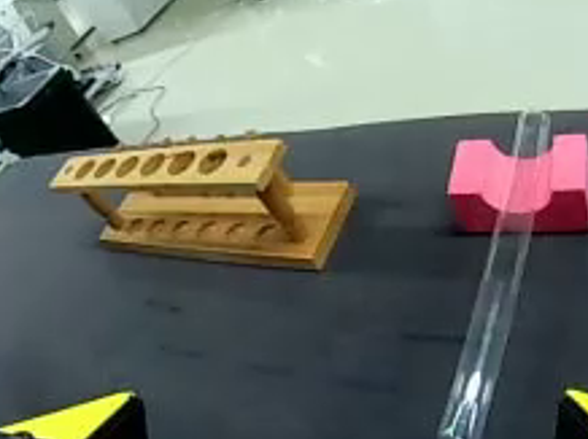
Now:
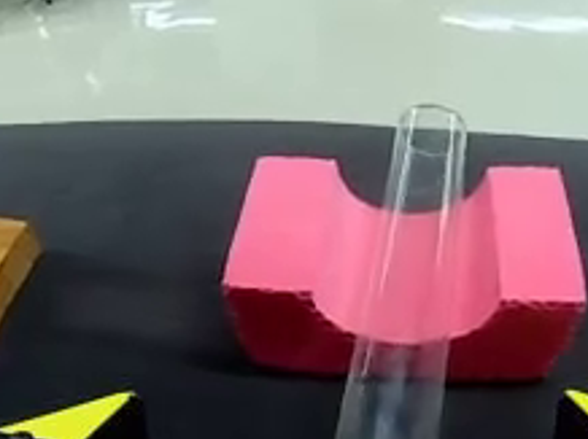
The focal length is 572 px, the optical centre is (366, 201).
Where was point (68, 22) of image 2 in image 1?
[283, 13]
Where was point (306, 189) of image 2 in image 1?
[480, 161]
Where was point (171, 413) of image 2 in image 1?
[429, 263]
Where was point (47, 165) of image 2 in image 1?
[347, 157]
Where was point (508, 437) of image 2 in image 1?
[573, 264]
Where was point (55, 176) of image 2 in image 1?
[353, 163]
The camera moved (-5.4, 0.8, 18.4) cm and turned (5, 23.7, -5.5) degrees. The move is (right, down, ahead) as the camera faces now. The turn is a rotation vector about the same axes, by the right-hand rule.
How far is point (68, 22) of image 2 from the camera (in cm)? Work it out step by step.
Same point in image 1: (283, 13)
Lens distortion: too large to triangulate
Depth by eye ≈ 227.8 cm
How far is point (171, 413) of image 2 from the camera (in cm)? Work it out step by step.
Same point in image 1: (429, 263)
Lens distortion: too large to triangulate
Depth by eye ≈ 13.3 cm
